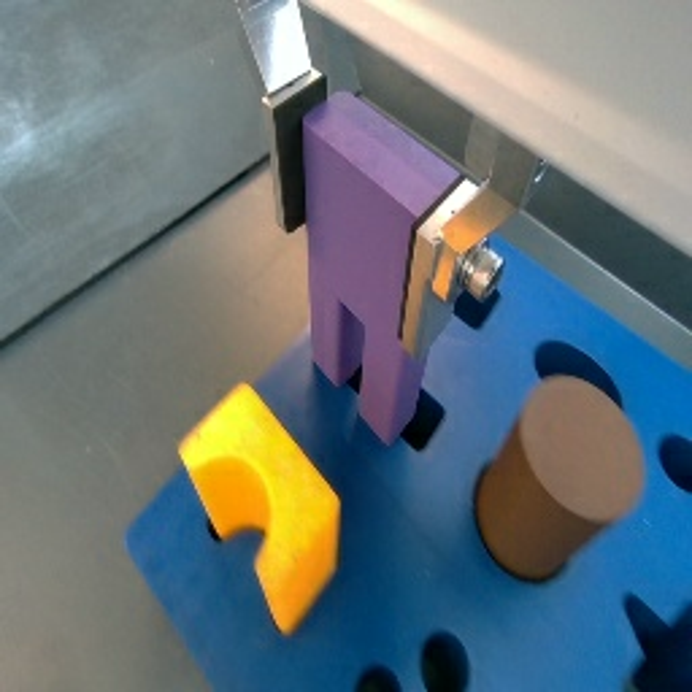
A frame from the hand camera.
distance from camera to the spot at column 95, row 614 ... 0.204 m
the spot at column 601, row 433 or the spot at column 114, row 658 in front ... The spot at column 601, row 433
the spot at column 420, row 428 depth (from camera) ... 0.225 m
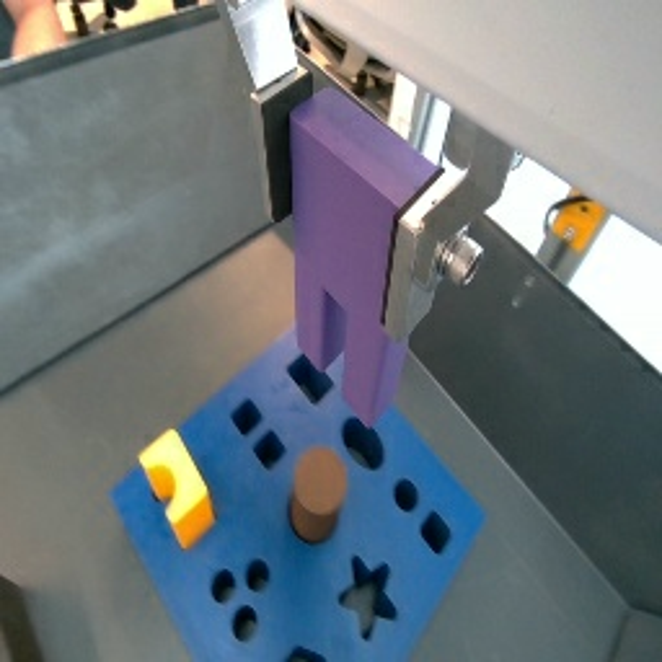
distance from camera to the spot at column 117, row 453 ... 0.395 m
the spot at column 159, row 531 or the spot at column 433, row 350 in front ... The spot at column 159, row 531
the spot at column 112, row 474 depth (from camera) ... 0.385 m
